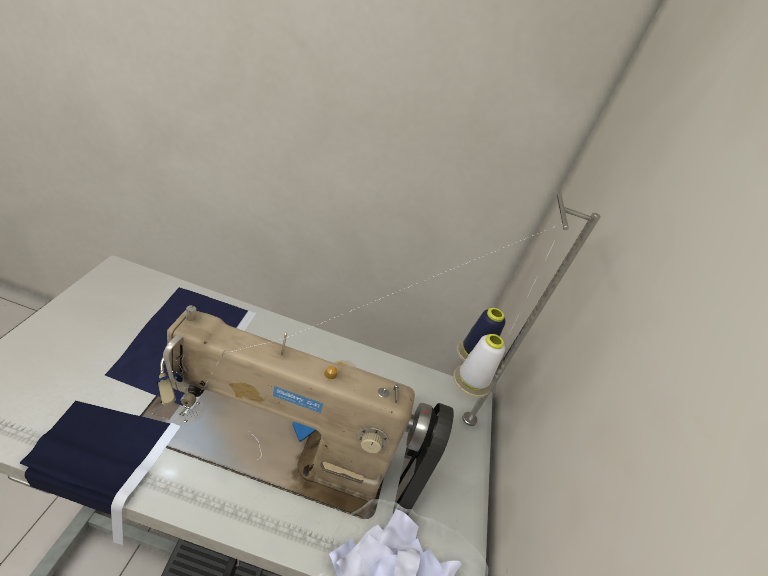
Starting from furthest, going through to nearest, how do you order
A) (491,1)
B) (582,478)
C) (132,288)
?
(132,288) > (491,1) > (582,478)

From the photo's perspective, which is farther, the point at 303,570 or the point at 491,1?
the point at 491,1

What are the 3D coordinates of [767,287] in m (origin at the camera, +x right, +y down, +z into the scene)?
(0.370, 0.000, 0.456)

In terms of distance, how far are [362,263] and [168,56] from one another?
808mm

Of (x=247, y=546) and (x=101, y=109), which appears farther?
(x=101, y=109)

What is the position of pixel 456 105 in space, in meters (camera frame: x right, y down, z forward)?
(0.187, -0.471, 1.221)

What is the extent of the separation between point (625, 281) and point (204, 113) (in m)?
1.215

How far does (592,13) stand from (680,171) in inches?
22.32

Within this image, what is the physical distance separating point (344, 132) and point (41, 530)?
1443mm

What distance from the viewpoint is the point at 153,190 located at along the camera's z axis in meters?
1.578

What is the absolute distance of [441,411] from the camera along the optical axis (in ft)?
2.641

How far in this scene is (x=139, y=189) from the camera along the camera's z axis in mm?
1588

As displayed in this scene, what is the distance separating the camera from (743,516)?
1.300 feet

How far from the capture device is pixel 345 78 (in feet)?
4.076

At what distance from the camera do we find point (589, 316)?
0.825m

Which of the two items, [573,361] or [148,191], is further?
[148,191]

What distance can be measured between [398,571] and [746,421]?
0.587 m

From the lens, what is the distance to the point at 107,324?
1056mm

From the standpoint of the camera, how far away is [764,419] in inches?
16.09

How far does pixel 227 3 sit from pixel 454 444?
121.2cm

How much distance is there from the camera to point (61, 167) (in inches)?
63.23

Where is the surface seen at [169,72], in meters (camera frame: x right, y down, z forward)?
(-0.605, -0.608, 1.336)

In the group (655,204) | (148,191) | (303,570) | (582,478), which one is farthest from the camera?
(148,191)
